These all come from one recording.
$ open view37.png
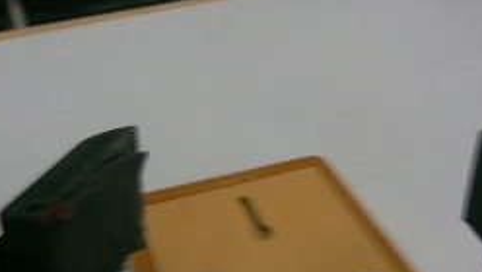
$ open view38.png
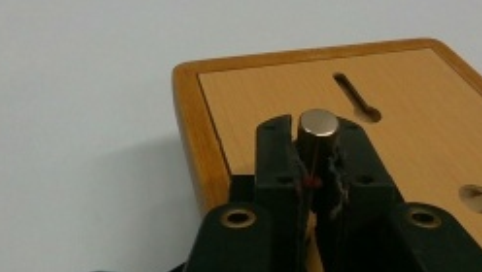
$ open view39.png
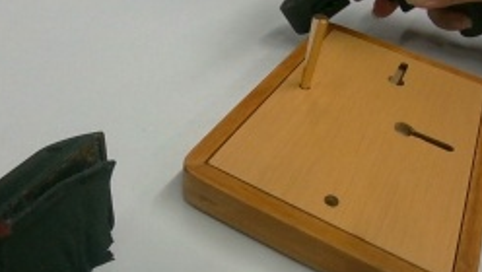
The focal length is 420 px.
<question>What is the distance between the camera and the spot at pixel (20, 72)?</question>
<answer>24.3 centimetres</answer>
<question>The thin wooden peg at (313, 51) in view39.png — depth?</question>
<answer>21.9 centimetres</answer>
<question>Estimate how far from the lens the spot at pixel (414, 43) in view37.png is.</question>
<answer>43.8 centimetres</answer>
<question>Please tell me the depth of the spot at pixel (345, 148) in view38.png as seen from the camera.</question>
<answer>8.5 centimetres</answer>
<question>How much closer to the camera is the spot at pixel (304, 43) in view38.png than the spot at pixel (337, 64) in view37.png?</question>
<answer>11.0 centimetres</answer>
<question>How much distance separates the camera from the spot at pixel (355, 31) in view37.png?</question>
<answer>44.8 centimetres</answer>
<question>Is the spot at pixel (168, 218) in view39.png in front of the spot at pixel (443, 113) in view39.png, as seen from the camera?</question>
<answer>yep</answer>
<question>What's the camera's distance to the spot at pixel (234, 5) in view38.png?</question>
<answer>31.2 centimetres</answer>
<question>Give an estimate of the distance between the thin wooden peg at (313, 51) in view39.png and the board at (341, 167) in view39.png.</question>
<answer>7.0 centimetres</answer>
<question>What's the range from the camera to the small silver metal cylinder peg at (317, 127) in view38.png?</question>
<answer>8.8 centimetres</answer>
